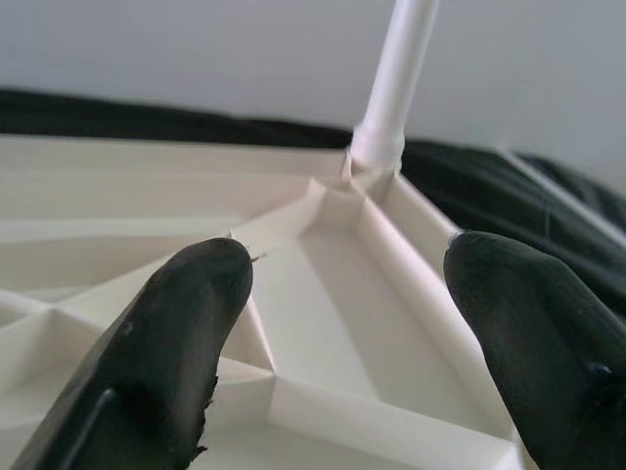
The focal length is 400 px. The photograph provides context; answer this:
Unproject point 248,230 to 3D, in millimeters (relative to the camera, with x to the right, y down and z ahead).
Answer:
(-44, -2, 258)

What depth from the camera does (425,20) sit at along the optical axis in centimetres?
28.0

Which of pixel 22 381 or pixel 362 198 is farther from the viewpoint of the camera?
pixel 362 198

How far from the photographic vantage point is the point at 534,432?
6.9cm

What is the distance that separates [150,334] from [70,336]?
14.5 cm

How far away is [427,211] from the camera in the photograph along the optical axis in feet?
0.942

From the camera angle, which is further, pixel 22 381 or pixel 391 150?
pixel 391 150

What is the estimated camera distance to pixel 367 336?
22.6 cm

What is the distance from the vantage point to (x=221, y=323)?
0.272ft

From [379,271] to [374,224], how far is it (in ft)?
0.107

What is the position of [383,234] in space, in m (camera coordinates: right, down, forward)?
(0.045, 0.000, 0.266)

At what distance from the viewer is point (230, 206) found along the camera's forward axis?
0.913 feet

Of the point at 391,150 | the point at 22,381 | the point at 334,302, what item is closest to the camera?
the point at 22,381

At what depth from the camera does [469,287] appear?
8.9cm

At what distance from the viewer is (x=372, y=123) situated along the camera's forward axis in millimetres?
319

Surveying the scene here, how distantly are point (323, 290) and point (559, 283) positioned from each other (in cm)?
19.0

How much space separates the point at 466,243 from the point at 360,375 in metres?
0.130

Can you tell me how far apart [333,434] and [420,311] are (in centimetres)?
10.0

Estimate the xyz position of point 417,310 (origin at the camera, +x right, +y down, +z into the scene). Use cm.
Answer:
(6.2, 4.7, 24.5)

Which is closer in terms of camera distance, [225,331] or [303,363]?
[225,331]

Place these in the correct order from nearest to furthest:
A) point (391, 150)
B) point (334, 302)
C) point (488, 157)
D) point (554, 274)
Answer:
1. point (554, 274)
2. point (334, 302)
3. point (391, 150)
4. point (488, 157)

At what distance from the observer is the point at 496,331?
7.9cm
